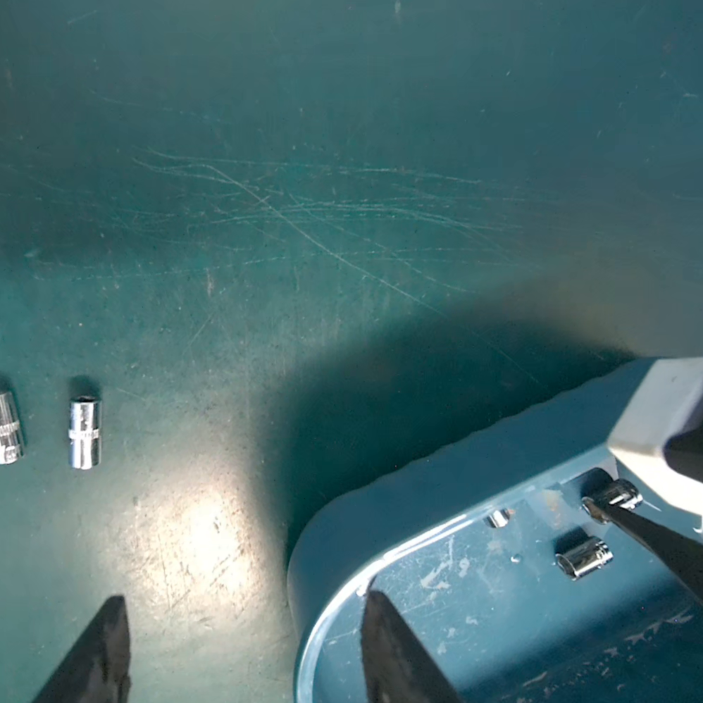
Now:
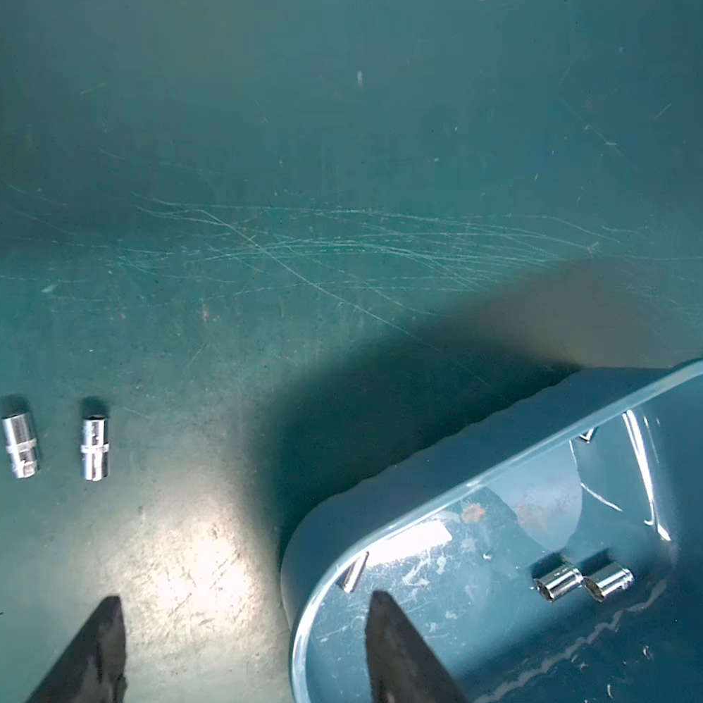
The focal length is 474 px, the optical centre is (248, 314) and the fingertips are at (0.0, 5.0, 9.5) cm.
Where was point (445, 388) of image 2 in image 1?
[479, 375]
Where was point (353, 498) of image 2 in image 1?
[371, 496]
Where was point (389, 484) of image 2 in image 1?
[412, 482]
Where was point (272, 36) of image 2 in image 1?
out of view
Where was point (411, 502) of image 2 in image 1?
[436, 507]
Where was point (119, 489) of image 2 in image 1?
[111, 477]
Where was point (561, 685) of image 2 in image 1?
[592, 702]
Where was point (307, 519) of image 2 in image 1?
[319, 516]
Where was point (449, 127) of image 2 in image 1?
[500, 71]
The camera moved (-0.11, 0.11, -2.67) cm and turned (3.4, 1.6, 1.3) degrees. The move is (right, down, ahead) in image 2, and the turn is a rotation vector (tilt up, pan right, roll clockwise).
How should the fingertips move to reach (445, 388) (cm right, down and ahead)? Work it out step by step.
Match in image 1: (479, 375)
Lens distortion: small
Without the rotation = (479, 375) rotated by (-3.4, -1.6, -1.3) degrees = (466, 398)
Parallax in x = 466 − 445 = 21 px
Pixels from centre = 466 − 248 = 218 px
Depth = (focal length × move right − pixels from centre × move ahead) ÷ parallax = (474 × (-0.11) − 218 × (-2.67)) ÷ 21 = (-52.14 − (-582.06)) ÷ 21 = 529.92 ÷ 21 = 25.2 cm
Right of the camera ≈ 10.5 cm
Down from the camera ≈ 3.7 cm
Offset = (right, down, depth) − fingertips = (10.5, 3.7, 25.2) − (0.0, 5.0, 9.5) = (10.5, -1.3, 15.7) cm
Would the fingertips close on that exact spot? no
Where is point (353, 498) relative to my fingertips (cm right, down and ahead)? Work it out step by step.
Match in image 1: (371, 496)
Lens distortion: small
Without the rotation = (371, 496) rotated by (-3.4, -1.6, -1.3) degrees = (364, 525)
Parallax in y = 525 − 498 = 27 px
Pixels from centre = 525 − 314 = 211 px
Depth = (focal length × move down − pixels from centre × move ahead) ÷ parallax = (474 × 0.11 − 211 × (-2.67)) ÷ 27 = (52.14 − (-563.37)) ÷ 27 = 615.51 ÷ 27 = 22.8 cm
Right of the camera ≈ 5.0 cm
Down from the camera ≈ 8.3 cm
Offset = (right, down, depth) − fingertips = (5.0, 8.3, 22.8) − (0.0, 5.0, 9.5) = (5.0, 3.3, 13.3) cm
Would the fingertips close on that exact spot? no
